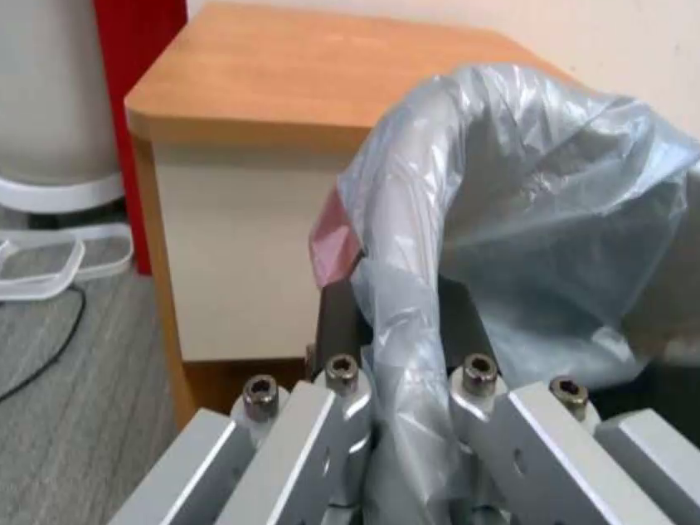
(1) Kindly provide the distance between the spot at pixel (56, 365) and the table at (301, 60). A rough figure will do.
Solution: approx. 0.61 metres
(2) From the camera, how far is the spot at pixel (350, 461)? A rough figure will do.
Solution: approx. 0.09 metres
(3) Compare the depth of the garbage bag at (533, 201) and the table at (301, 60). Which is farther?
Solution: the table
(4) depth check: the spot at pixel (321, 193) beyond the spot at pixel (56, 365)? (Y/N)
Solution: N
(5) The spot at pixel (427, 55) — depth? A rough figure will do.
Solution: approx. 0.41 metres
